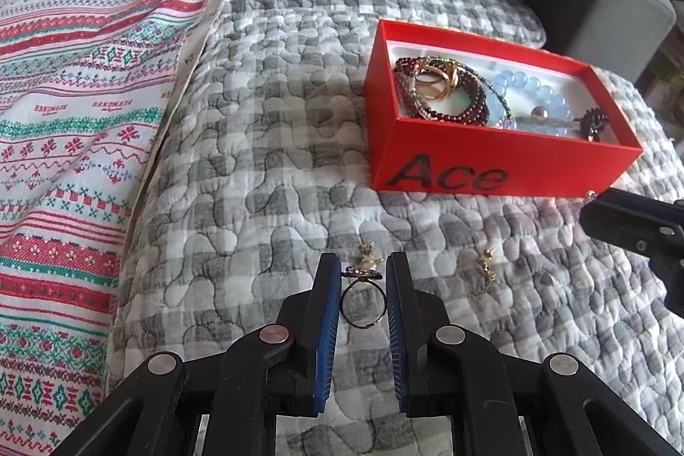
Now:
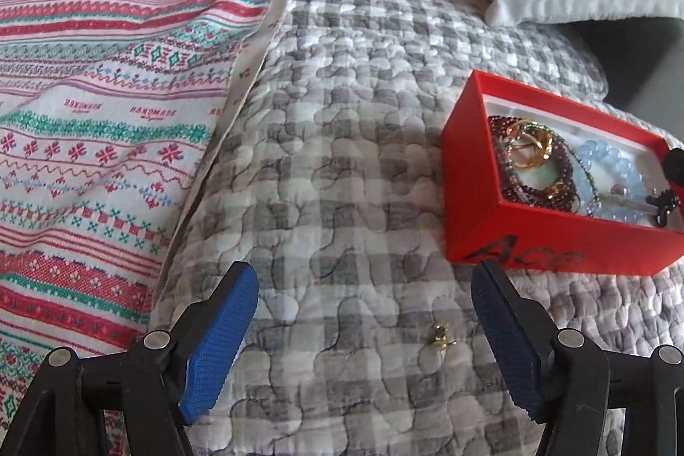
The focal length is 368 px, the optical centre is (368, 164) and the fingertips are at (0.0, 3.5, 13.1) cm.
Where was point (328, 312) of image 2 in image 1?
[263, 240]
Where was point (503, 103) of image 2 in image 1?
[414, 46]
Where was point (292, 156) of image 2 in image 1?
[228, 117]
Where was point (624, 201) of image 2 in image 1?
[544, 120]
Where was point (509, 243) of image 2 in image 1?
[425, 163]
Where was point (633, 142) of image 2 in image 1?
[555, 72]
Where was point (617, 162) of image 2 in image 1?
[537, 90]
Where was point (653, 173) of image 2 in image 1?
[580, 97]
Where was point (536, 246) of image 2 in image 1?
[452, 165]
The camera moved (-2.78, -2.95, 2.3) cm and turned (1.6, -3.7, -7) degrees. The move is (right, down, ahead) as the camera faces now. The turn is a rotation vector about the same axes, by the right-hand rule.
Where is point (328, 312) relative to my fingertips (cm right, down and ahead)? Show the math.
Match in image 1: (263, 240)
Lens distortion: too large to triangulate
Estimated depth ≈ 15.4 cm
Right of the camera ≈ -1.8 cm
Down from the camera ≈ 6.6 cm
Offset = (right, down, depth) − fingertips = (-1.8, 6.6, 15.4) − (0.0, 3.5, 13.1) = (-1.8, 3.1, 2.3) cm
Between the fingers? no
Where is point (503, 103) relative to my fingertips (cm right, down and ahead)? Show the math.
Match in image 1: (414, 46)
Lens distortion: too large to triangulate
Estimated depth ≈ 21.1 cm
Right of the camera ≈ 8.3 cm
Down from the camera ≈ -3.7 cm
Offset = (right, down, depth) − fingertips = (8.3, -3.7, 21.1) − (0.0, 3.5, 13.1) = (8.3, -7.2, 8.0) cm
Between the fingers? no
